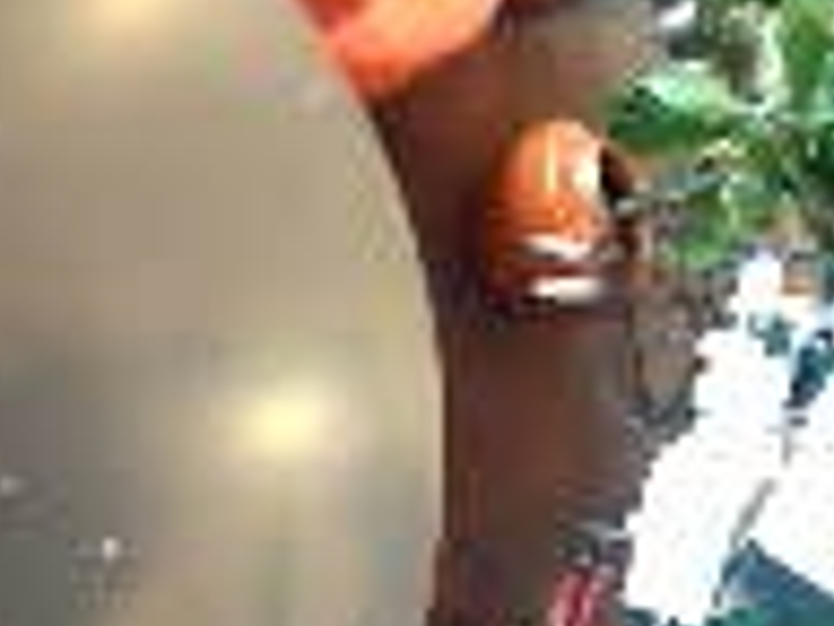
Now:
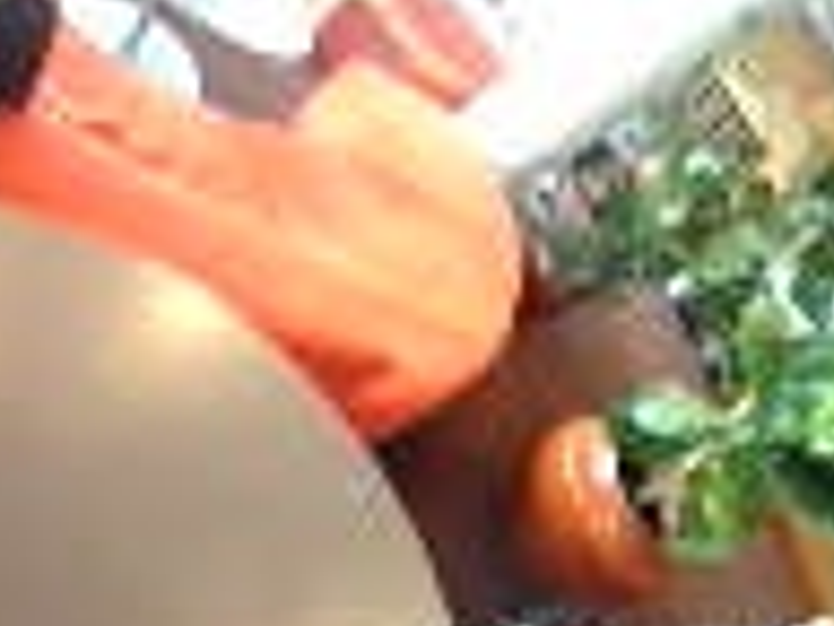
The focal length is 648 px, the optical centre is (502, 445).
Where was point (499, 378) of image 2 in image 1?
[480, 63]
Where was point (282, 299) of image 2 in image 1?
out of view
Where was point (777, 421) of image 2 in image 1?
[812, 116]
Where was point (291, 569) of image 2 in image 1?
[228, 166]
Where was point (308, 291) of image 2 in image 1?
out of view
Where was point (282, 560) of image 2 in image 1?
[217, 154]
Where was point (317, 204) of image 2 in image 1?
out of view
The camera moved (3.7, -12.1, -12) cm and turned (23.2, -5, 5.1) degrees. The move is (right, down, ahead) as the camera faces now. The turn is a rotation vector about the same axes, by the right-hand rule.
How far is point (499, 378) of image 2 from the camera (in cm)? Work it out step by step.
In image 1: (480, 63)
Lens distortion: too large to triangulate
Depth ≈ 283.5 cm
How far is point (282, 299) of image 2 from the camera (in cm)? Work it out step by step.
In image 1: out of view, so can't triangulate
Depth ≈ 98.3 cm
